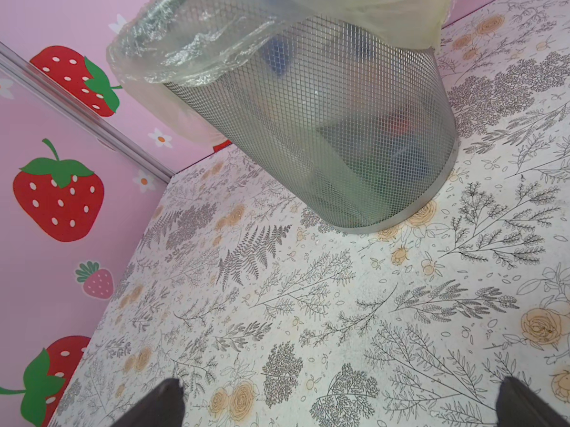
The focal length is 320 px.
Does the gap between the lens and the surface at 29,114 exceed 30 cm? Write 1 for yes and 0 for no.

1

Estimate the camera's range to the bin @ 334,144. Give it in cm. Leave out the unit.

27.8

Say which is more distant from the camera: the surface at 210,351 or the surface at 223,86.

surface at 210,351

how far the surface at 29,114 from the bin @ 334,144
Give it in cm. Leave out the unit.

84.4

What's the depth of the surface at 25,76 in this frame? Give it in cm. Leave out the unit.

83.5

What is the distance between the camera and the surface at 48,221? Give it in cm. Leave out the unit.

81.4

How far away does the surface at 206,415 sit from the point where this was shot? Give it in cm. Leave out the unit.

40.9

